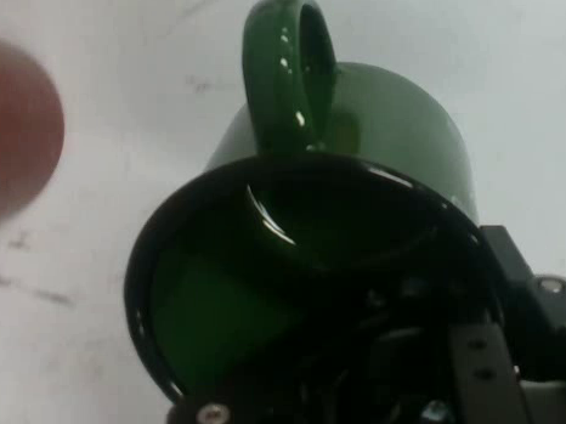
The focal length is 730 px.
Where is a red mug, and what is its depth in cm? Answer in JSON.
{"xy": [5, 139], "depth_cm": 28.6}
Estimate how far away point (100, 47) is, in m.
0.345
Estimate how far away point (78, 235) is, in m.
0.340
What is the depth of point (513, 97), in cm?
34.2
